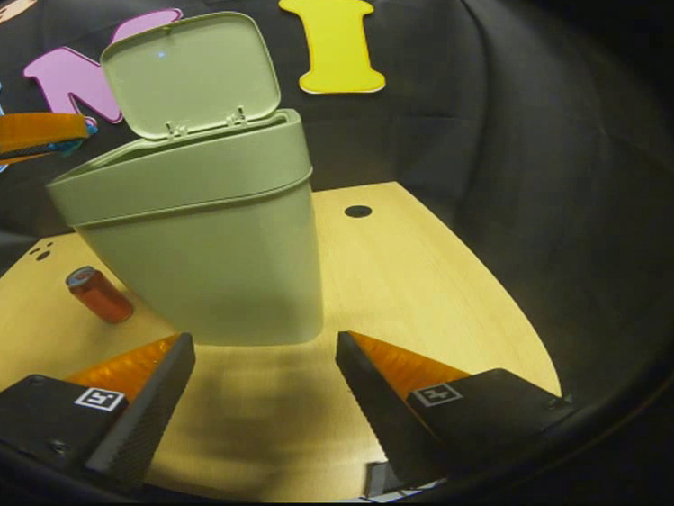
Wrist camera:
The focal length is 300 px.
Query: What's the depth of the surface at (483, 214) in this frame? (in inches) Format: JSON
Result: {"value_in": 30.3}
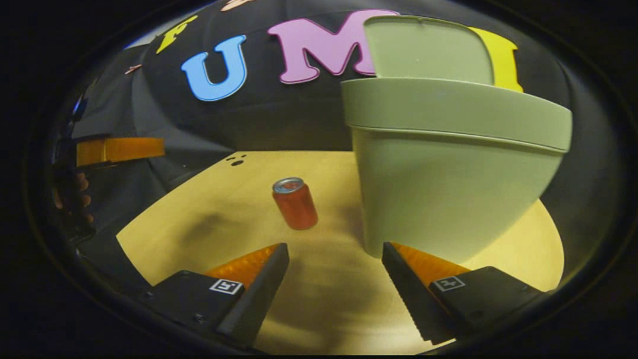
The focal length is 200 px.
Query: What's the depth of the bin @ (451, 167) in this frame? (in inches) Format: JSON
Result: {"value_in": 4.9}
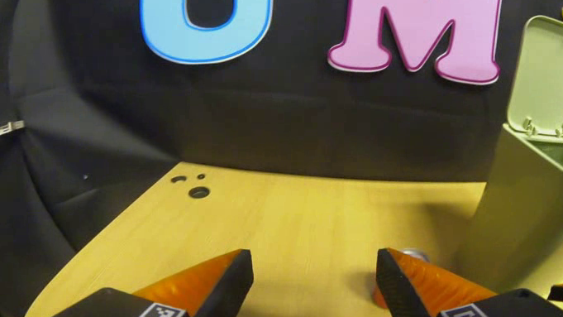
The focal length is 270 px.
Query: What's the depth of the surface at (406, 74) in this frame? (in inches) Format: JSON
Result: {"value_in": 17.0}
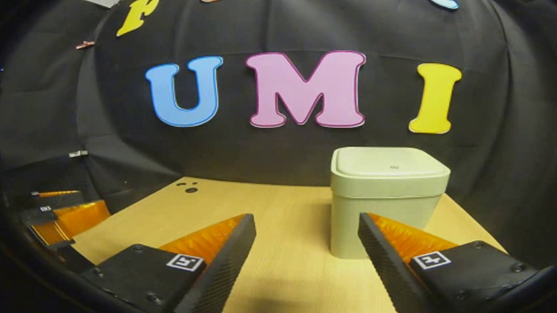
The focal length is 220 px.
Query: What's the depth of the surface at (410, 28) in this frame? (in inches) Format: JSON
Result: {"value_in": 17.0}
